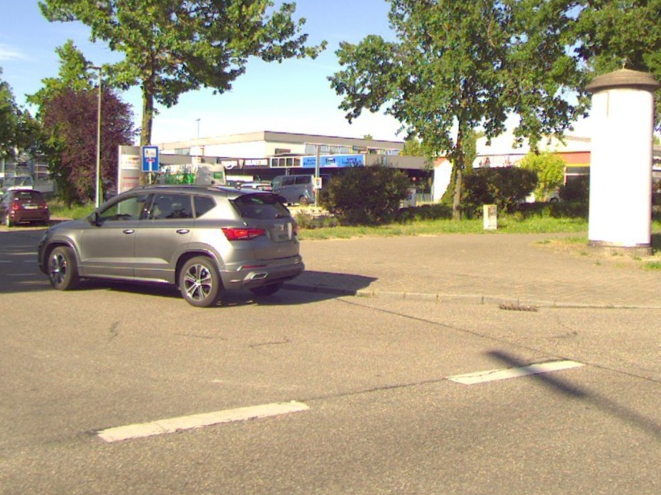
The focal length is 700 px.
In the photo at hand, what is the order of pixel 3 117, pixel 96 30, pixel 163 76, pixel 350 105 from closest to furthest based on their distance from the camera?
pixel 96 30, pixel 163 76, pixel 350 105, pixel 3 117

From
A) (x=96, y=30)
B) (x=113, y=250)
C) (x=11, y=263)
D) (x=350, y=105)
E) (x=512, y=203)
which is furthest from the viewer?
(x=512, y=203)

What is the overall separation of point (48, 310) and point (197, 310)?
1794 mm

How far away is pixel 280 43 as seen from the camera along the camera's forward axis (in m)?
18.8

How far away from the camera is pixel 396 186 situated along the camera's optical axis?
80.7 feet

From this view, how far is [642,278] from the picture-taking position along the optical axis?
12.4 meters

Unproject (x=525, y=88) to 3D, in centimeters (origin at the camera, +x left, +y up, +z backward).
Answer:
(-651, 513, -2354)

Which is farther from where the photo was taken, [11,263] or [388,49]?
[388,49]

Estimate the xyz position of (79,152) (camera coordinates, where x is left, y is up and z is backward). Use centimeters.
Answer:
(1142, 416, -3135)

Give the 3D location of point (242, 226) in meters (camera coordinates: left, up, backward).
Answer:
(1.13, 0.27, -9.02)

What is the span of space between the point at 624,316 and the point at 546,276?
3339 millimetres

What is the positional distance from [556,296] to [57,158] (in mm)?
32261

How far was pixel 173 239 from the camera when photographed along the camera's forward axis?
9480mm

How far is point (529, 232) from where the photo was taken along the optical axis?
2117cm

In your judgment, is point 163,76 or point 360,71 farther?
point 360,71

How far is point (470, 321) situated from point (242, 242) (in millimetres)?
2983

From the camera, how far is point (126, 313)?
8.46 metres

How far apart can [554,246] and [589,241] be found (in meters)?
0.82

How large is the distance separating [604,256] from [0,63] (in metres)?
34.8

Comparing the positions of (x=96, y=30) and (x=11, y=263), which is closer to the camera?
(x=11, y=263)

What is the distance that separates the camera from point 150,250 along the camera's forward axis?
31.3 ft

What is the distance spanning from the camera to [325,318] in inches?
337

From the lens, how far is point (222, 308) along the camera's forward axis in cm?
897
